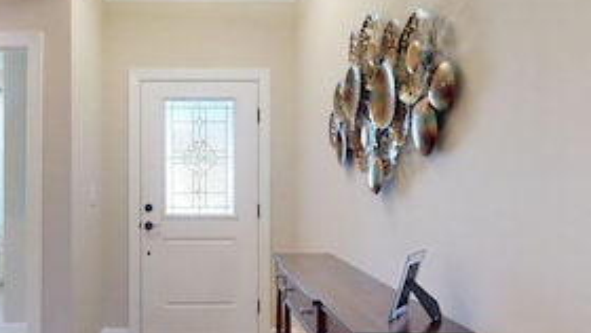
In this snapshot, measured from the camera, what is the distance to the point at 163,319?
4315 millimetres

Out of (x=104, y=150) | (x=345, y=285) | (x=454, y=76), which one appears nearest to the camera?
(x=454, y=76)

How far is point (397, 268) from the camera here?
2.35m

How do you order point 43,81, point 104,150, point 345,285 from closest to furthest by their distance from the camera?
point 345,285
point 43,81
point 104,150

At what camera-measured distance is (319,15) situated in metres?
3.71

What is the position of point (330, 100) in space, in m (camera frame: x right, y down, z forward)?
(0.17, -0.37, 3.41)

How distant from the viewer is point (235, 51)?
4.42 meters

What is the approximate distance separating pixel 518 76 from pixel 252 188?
3037mm

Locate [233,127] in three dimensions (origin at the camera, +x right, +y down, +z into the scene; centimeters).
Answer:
(-49, -29, 444)

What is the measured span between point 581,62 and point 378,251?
1402 millimetres

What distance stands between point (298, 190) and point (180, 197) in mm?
889

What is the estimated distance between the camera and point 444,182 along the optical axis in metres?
1.96

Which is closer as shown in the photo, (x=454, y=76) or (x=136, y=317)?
(x=454, y=76)

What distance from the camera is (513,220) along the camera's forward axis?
1575 mm

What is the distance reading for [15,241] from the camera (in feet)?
14.1

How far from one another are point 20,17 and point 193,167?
5.50 feet

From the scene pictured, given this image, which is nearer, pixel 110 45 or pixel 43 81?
pixel 43 81

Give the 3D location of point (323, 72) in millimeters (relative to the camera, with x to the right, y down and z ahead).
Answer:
(146, -557, 3578)

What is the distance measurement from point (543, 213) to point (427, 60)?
0.71 m

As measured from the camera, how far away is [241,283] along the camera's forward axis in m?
4.42

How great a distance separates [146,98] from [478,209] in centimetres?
307

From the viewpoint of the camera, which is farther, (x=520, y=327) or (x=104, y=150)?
(x=104, y=150)

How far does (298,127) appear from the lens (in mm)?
4389
